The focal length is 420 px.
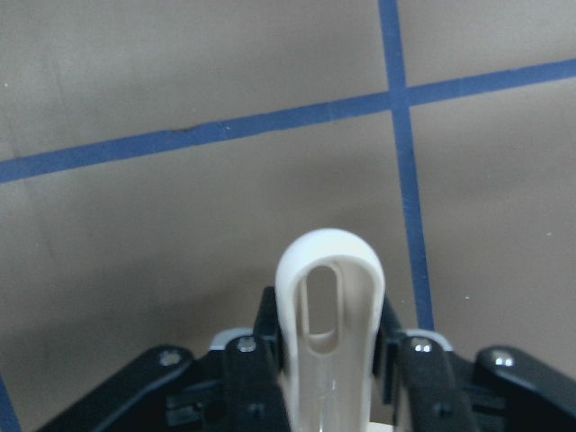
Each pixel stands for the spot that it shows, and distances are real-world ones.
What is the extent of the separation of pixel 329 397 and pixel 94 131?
15.8cm

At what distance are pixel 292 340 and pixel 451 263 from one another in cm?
13.7

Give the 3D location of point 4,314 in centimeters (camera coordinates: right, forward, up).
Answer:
(-14.2, 20.5, -4.9)

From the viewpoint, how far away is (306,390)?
0.508 ft

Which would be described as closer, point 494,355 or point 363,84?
point 494,355

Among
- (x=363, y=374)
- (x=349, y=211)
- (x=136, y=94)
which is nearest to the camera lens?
(x=363, y=374)

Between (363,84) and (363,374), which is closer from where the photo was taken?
(363,374)

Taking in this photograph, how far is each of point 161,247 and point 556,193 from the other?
21.8 cm

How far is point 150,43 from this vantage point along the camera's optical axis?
0.637ft

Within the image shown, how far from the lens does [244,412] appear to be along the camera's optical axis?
0.271 ft

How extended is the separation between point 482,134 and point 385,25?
0.253ft

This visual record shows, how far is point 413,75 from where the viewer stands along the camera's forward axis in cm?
21.3

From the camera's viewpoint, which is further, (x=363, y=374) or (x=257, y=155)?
(x=257, y=155)

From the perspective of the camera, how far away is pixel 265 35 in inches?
7.88

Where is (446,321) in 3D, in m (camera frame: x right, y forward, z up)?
(0.089, 0.238, -0.061)

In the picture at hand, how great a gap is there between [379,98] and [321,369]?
135 mm

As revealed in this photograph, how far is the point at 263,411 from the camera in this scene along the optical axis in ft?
0.272

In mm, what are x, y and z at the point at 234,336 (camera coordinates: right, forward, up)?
(-16, 113, -33)

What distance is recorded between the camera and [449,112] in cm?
21.8

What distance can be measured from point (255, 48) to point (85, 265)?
0.136 m

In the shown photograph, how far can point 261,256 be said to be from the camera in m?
0.218

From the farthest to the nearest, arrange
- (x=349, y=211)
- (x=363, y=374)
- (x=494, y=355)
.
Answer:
1. (x=349, y=211)
2. (x=363, y=374)
3. (x=494, y=355)

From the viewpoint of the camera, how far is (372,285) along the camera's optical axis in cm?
13.3
